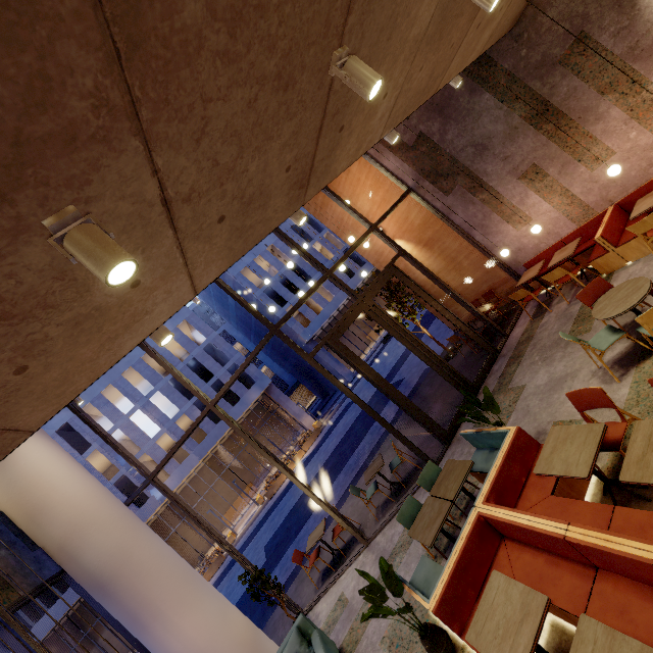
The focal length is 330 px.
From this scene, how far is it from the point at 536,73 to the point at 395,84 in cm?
495

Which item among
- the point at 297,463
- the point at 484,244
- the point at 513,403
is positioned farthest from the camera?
the point at 297,463

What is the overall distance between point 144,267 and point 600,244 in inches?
314

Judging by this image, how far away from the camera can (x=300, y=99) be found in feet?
7.14

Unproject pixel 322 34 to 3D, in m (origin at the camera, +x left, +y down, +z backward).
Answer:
(0.02, -1.72, -1.92)

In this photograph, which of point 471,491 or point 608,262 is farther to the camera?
point 608,262

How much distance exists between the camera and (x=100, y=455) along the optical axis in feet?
91.1

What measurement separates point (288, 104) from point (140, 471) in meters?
8.17

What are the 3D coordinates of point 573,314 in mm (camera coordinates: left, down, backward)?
(-5100, -242, -6730)

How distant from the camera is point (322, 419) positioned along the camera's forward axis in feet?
100

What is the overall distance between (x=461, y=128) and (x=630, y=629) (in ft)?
28.5

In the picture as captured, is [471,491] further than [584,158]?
No

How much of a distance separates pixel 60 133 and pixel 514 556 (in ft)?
16.1

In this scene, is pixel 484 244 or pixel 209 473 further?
pixel 209 473

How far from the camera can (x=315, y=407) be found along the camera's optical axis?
45.6 metres

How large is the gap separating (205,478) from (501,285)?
112ft

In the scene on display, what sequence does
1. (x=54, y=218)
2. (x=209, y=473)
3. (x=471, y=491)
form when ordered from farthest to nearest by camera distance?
(x=209, y=473) > (x=471, y=491) > (x=54, y=218)

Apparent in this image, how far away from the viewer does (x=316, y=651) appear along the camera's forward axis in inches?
194

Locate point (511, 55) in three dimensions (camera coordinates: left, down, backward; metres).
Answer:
(-3.53, -5.16, -6.22)

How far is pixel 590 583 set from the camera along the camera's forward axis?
275 centimetres

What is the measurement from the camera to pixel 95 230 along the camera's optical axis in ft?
4.48

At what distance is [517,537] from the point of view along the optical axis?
350 cm

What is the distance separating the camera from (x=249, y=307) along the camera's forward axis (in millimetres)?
7238
